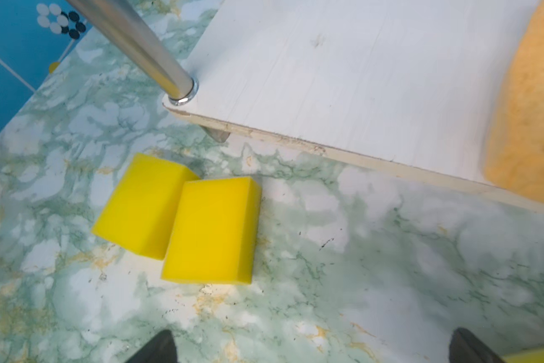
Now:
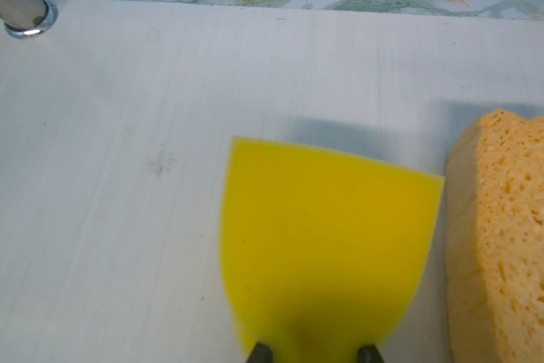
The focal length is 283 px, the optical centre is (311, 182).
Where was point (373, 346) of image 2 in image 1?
moved
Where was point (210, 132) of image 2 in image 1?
[349, 26]
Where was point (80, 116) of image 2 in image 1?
[276, 18]
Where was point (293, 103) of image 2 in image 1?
[408, 10]
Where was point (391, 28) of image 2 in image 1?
out of view
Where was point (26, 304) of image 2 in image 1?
[242, 100]
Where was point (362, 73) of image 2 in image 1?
out of view
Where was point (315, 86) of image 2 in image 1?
[426, 0]
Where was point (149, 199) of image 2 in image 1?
[307, 59]
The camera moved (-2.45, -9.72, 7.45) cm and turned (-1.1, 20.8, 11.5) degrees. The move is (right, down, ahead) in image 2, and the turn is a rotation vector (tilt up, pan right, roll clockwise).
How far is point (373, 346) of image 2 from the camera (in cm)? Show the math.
Match in image 1: it moved, so can't triangulate
Depth by eye ≈ 8.3 cm
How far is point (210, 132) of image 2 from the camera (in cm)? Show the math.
Match in image 1: (349, 26)
Lens distortion: small, but non-square pixels can throw off triangulation
Depth by eye ≈ 15.1 cm
